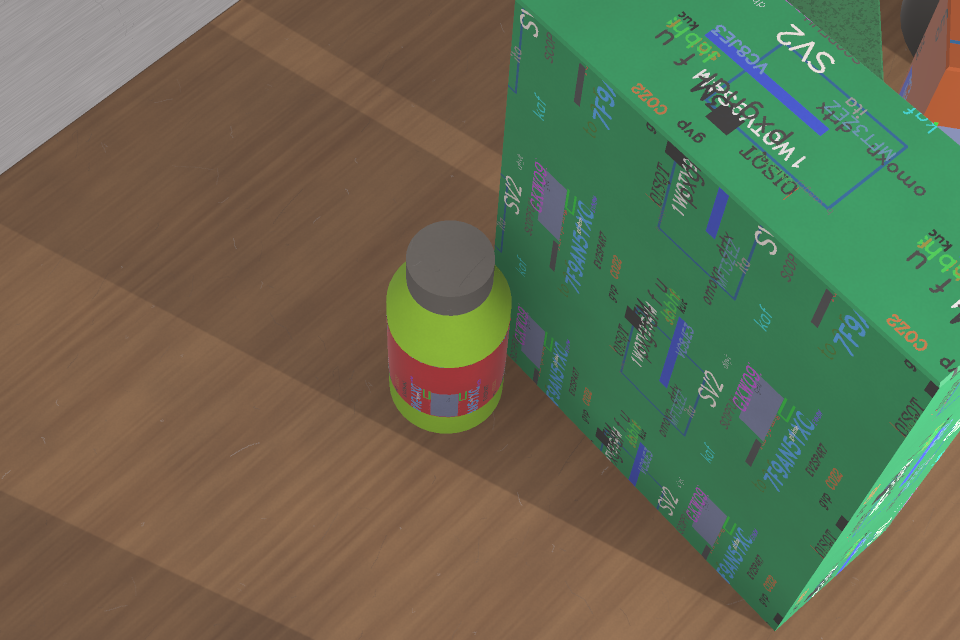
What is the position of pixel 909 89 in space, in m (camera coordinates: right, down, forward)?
(0.142, -0.076, 0.507)

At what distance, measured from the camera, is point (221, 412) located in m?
0.589

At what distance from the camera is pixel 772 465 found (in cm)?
47.7

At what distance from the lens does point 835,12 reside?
647 mm

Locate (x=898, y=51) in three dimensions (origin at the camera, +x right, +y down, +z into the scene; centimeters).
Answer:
(18.7, -12.0, 68.5)

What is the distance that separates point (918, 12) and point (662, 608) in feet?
0.956

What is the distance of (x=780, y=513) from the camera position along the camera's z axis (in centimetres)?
49.3

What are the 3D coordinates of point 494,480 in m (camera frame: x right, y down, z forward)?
(0.005, 0.061, 0.579)

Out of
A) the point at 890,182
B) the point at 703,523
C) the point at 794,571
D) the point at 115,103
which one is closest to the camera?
the point at 890,182

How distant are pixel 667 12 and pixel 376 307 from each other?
0.721ft

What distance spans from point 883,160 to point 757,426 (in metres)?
0.098

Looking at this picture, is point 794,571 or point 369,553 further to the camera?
point 369,553

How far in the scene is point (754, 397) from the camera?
1.509 ft

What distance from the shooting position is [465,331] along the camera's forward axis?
20.71 inches

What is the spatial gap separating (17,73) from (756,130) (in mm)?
1276

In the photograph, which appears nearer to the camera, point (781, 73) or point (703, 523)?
point (781, 73)

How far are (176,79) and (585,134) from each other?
0.902 ft

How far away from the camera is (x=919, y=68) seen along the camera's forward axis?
49.7 centimetres

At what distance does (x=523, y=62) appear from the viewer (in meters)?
0.451

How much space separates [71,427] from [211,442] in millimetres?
54

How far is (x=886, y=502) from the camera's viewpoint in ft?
1.632

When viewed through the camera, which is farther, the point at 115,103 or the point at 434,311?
the point at 115,103

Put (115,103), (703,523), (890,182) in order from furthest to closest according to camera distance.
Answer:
(115,103), (703,523), (890,182)
